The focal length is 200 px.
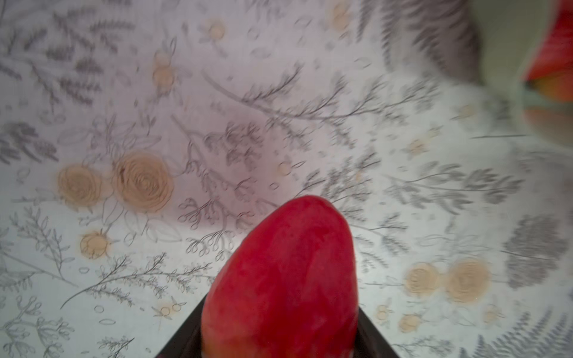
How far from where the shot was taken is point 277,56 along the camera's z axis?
5.11 inches

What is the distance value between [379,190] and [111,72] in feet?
0.625

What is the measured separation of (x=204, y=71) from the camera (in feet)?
0.415

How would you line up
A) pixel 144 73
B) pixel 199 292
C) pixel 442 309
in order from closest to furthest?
pixel 144 73, pixel 199 292, pixel 442 309

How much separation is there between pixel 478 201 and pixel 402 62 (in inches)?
4.51

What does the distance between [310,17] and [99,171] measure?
165mm

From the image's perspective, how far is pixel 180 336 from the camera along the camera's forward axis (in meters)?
0.058

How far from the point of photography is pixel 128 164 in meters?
0.129

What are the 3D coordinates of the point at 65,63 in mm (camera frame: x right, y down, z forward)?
(-133, -65, 118)

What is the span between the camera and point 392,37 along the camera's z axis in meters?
0.135

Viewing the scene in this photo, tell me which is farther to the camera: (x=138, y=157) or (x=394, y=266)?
(x=394, y=266)

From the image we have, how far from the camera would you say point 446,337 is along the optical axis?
0.575 feet

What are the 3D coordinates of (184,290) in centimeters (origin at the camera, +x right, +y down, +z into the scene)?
(-7.7, 7.9, 14.5)

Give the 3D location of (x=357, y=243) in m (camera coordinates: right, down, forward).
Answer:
(0.054, 0.047, 0.154)

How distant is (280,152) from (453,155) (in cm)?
12.7

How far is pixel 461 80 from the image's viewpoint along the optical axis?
143mm

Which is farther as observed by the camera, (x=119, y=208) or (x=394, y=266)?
(x=394, y=266)

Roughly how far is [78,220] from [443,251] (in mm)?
271

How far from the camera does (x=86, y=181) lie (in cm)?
12.8

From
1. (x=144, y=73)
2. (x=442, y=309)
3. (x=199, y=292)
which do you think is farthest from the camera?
(x=442, y=309)

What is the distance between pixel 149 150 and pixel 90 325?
5.24 inches

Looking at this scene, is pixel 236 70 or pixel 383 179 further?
pixel 383 179

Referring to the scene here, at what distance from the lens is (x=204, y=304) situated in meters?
0.066
